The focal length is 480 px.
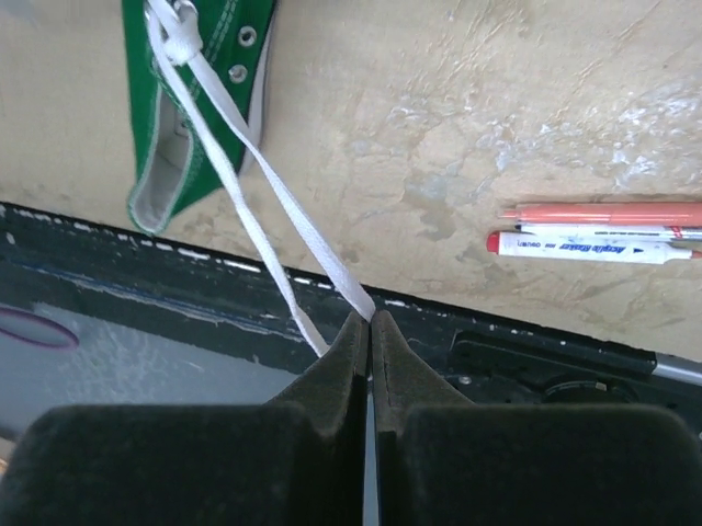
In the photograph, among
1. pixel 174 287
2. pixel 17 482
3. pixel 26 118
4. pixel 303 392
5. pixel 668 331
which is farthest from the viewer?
pixel 174 287

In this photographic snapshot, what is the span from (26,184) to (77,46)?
0.14 metres

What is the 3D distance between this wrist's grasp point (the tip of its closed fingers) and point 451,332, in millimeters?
199

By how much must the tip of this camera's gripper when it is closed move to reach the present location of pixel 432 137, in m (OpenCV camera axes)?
(0.037, -0.084, 0.101)

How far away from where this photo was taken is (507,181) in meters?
0.25

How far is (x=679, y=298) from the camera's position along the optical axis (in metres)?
0.27

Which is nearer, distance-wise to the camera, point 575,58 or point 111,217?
point 575,58

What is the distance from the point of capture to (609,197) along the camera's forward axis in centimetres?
24.2

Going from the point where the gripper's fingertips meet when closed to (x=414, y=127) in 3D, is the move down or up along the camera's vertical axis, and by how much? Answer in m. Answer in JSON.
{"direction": "up", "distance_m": 0.089}

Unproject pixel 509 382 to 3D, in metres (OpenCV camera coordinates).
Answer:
(0.117, 0.088, 0.343)

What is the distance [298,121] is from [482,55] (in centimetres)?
10.4

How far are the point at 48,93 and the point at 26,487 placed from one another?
344 millimetres

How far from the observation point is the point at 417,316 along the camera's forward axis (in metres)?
0.33

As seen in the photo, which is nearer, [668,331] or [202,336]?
[668,331]

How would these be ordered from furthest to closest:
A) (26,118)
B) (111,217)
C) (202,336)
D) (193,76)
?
1. (202,336)
2. (111,217)
3. (26,118)
4. (193,76)

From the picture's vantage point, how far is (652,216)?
0.759ft

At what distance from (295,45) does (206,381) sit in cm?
34.0

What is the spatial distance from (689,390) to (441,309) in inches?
6.78

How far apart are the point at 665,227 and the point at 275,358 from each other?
0.993ft

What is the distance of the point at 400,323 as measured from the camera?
0.34 metres

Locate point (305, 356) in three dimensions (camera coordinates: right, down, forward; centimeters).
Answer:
(-3.7, 7.7, 39.5)

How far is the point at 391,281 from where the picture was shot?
1.063ft

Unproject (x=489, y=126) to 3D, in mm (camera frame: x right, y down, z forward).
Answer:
(70, -69, 238)

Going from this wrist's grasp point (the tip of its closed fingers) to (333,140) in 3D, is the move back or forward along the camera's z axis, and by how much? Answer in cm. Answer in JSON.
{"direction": "forward", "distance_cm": 12.0}

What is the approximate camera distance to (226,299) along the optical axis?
385mm

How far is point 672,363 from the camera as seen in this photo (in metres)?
0.30

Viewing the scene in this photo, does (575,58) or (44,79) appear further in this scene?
(44,79)
